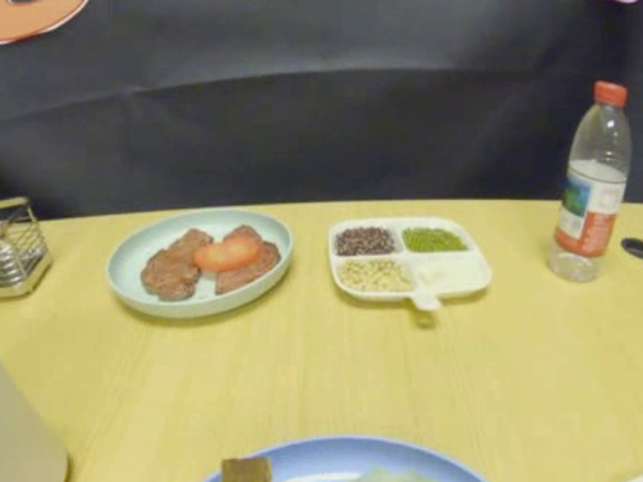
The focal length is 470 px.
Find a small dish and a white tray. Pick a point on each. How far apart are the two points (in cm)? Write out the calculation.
Small dish: pixel (150, 241), depth ~ 54.7 cm
White tray: pixel (463, 266), depth ~ 45.1 cm
Offset in the image plane ~ 33.9 cm
Depth offset = 54.7 - 45.1 = 9.6 cm
Straight-line distance = sqrt(offset in the image plane**2 + depth offset**2) = sqrt(33.9**2 + 9.6**2) = 35.2 cm
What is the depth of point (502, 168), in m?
0.708
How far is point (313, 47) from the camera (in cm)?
62.5
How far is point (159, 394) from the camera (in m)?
0.350
